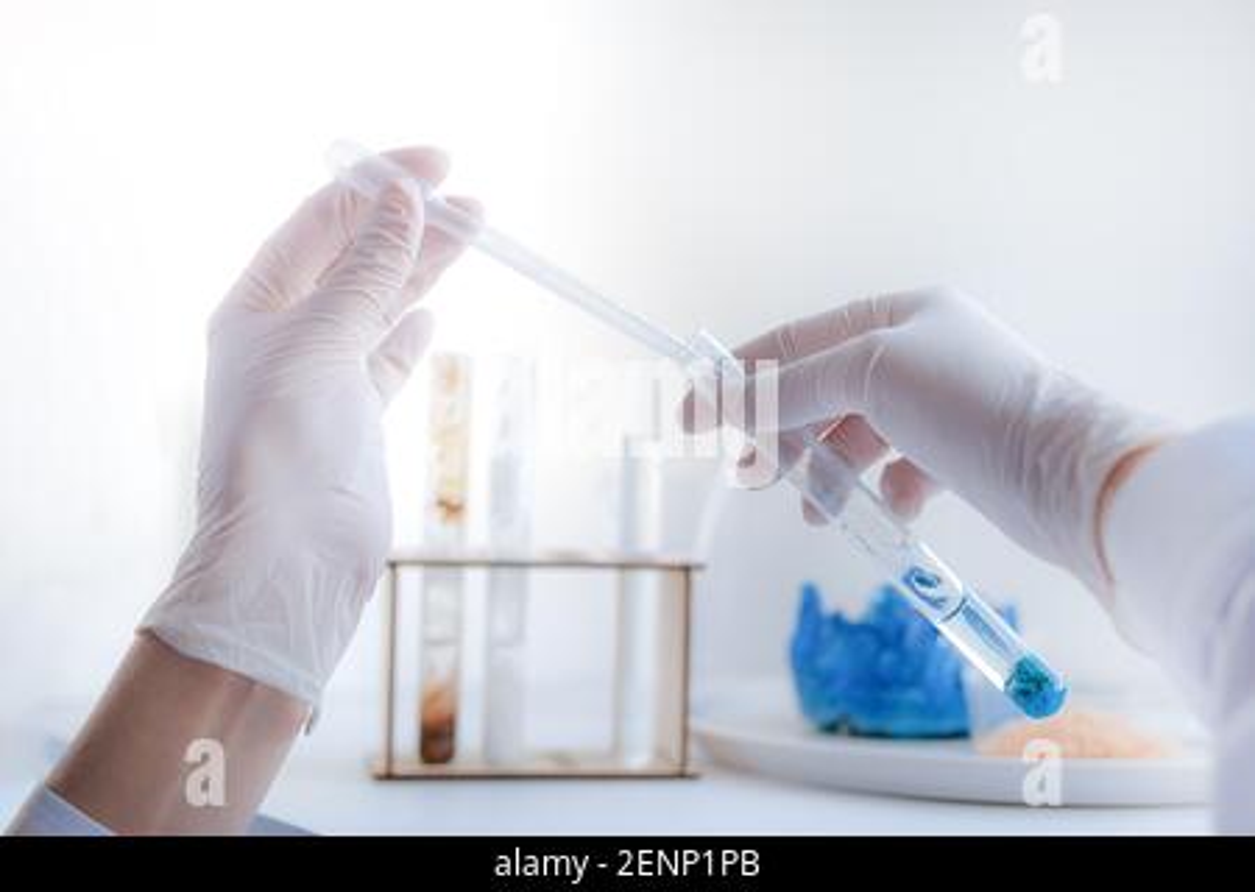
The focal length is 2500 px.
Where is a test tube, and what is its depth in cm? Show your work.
Location: (508, 581)
Endpoints: (503, 765), (514, 358)
Apparent size = √((514 − 503)² + (765 − 358)²) = 407 px
True size ≈ 18.0 cm
Distance = focal length × true size / apparent size = 2500 × 18.0 / 407 = 110.6 cm
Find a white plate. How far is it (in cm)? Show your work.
Location: (921, 767)
Endpoints: (693, 723), (1206, 795)
Apparent size = √((1206 − 693)² + (795 − 723)²) = 518 px
True size ≈ 21.8 cm
Distance = focal length × true size / apparent size = 2500 × 21.8 / 518 = 105.2 cm
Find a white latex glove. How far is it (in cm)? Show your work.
Location: (305, 433)
Endpoints: (244, 673), (394, 154)
Apparent size = √((394 − 244)² + (673 − 154)²) = 540 px
True size ≈ 19.3 cm
Distance = focal length × true size / apparent size = 2500 × 19.3 / 540 = 89.4 cm
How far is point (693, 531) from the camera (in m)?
1.337
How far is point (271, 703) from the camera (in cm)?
85.7
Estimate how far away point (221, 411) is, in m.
0.900
